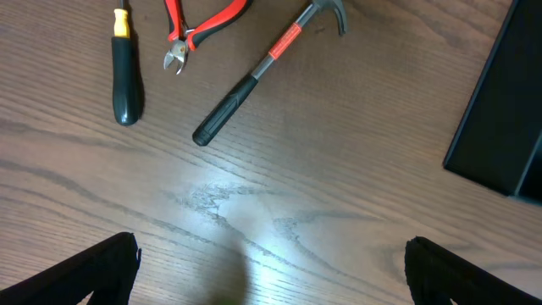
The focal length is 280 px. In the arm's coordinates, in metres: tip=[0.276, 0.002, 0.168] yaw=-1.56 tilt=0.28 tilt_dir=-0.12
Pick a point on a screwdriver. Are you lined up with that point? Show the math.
Screwdriver: pixel (127, 97)
Spot straight below the gripper: (265, 154)
Gap right in the image ≈ -0.122 m
Gap up in the image ≈ 0.054 m
Image right, in the arm's axes = (cos(yaw), sin(yaw)) = (cos(-1.56), sin(-1.56)) = (0.011, -1.000)
Image up, in the arm's axes = (-sin(yaw), cos(yaw)) = (1.000, 0.011)
Move = gap right × image right + gap up × image up = -0.122 × (0.011, -1.000) + 0.054 × (1.000, 0.011) = (0.053, 0.123) m
Goal = tip + move = (0.276, 0.002) + (0.053, 0.123) = (0.329, 0.125) m
Length of the move = √(0.053² + 0.123²) = 0.134 m
Lined up (within 0.02 m)? 0.134 ≥ 0.02, so no
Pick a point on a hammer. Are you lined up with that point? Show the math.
Hammer: pixel (215, 121)
Spot straight below the gripper: (265, 154)
Gap right in the image ≈ -0.047 m
Gap up in the image ≈ 0.033 m
Image right, in the arm's axes = (cos(yaw), sin(yaw)) = (cos(-1.56), sin(-1.56)) = (0.011, -1.000)
Image up, in the arm's axes = (-sin(yaw), cos(yaw)) = (1.000, 0.011)
Move = gap right × image right + gap up × image up = -0.047 × (0.011, -1.000) + 0.033 × (1.000, 0.011) = (0.032, 0.047) m
Goal = tip + move = (0.276, 0.002) + (0.032, 0.047) = (0.308, 0.049) m
Length of the move = √(0.032² + 0.047²) = 0.057 m
Lined up (within 0.02 m)? 0.057 ≥ 0.02, so no
